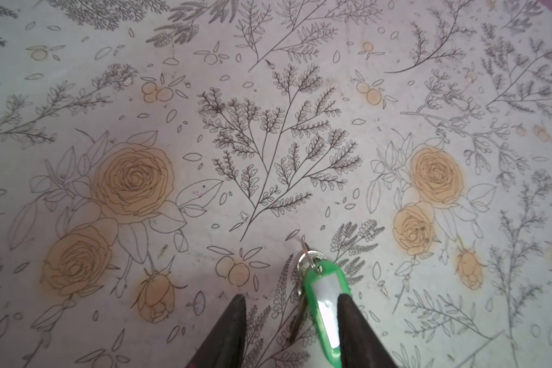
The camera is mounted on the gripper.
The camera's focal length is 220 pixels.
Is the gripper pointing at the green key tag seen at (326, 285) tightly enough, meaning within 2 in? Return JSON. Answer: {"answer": true}
